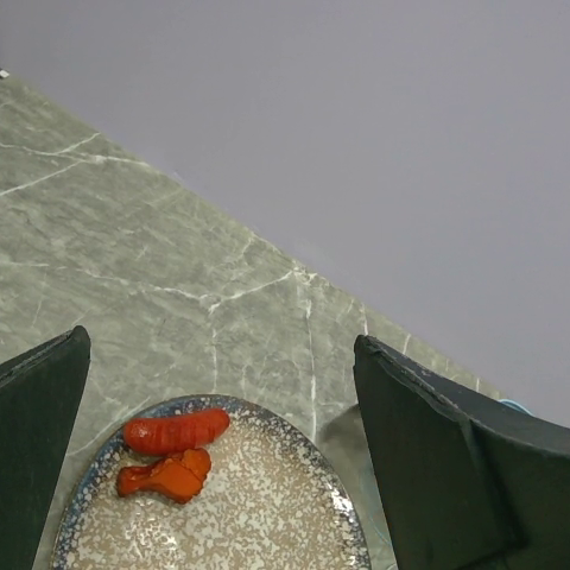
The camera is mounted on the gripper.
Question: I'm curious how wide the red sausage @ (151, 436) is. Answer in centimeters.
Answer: It's about 2.8 cm across.

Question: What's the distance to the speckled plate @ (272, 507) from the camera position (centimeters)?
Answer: About 40.0 cm.

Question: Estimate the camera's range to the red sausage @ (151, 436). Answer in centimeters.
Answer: 34.5 cm or so.

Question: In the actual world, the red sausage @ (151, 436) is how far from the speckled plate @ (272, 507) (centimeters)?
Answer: Close to 13.5 cm.

